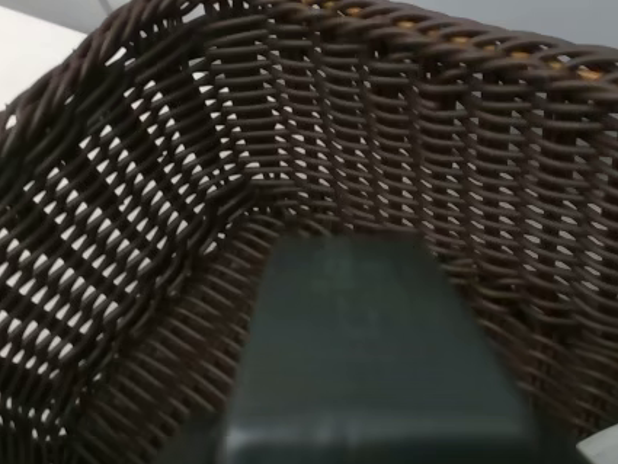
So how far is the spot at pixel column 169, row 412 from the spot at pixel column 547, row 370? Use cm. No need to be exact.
~13 cm
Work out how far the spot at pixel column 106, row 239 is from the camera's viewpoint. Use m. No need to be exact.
~0.32 m
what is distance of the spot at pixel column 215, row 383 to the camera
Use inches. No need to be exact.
~12 in
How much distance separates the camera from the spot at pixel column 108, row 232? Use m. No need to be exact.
~0.32 m
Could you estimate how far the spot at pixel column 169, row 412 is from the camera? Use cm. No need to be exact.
~31 cm
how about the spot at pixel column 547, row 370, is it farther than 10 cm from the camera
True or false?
true
